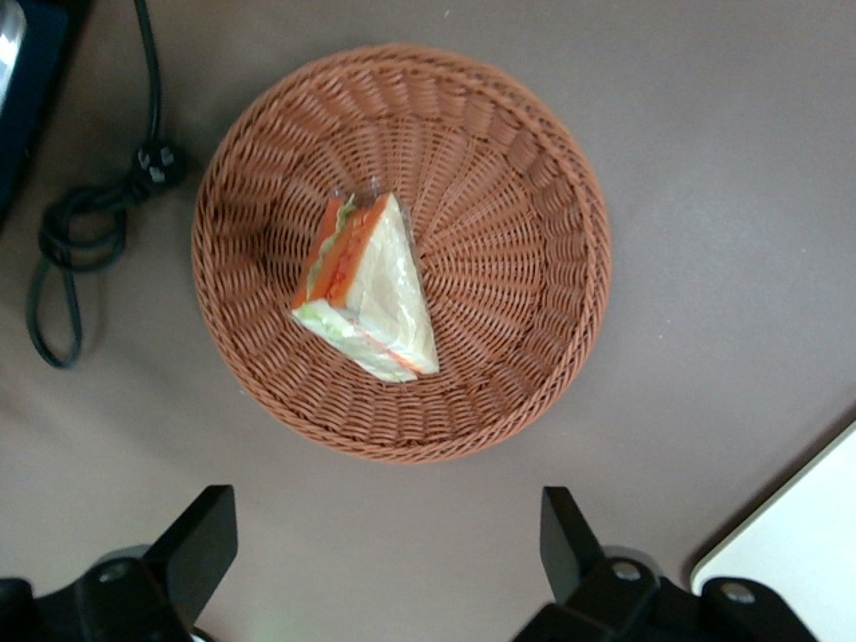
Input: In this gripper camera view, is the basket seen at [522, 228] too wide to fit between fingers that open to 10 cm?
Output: Yes.
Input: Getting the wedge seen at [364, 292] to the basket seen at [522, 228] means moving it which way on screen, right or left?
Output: Right.
